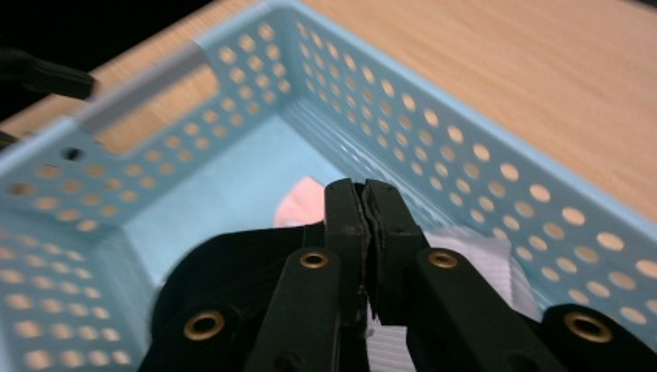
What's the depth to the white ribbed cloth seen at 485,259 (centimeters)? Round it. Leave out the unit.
17
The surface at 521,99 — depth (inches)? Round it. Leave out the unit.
10
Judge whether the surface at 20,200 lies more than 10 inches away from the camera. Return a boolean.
False
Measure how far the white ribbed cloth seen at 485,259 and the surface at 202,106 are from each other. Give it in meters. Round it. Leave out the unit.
0.19
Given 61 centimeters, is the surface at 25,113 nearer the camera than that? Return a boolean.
True
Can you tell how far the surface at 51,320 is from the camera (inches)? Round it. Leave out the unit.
6
